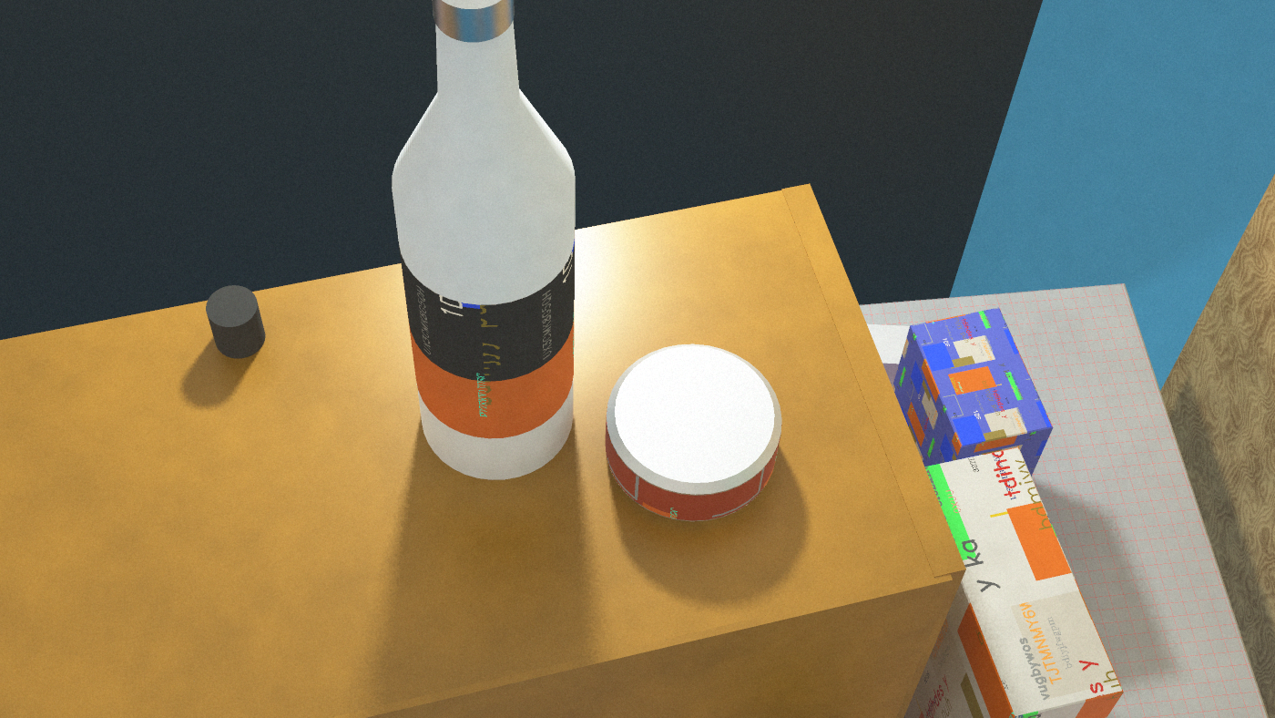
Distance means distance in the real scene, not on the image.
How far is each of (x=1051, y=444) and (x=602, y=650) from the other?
556mm

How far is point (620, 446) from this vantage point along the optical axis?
2.786 ft

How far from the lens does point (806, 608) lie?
0.843 meters

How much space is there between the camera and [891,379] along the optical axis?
4.236ft

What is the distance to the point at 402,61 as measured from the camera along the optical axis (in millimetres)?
1491

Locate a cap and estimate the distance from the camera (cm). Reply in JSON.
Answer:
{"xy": [235, 322], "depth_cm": 88.6}

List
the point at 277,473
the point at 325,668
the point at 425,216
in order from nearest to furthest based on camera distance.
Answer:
the point at 425,216 → the point at 325,668 → the point at 277,473

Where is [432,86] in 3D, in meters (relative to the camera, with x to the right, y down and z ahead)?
(-0.175, -0.233, 1.521)

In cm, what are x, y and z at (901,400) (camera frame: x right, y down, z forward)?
(17.4, 2.7, 117.4)

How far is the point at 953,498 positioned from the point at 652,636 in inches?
10.46

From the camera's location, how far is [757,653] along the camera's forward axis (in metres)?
0.866

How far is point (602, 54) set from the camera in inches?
59.59

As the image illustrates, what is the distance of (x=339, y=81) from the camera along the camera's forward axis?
59.15 inches

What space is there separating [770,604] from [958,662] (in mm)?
231

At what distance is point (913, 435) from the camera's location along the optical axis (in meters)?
1.162

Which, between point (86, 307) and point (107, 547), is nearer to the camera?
point (107, 547)

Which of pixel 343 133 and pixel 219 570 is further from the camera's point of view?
pixel 343 133

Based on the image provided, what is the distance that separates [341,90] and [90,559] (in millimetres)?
742
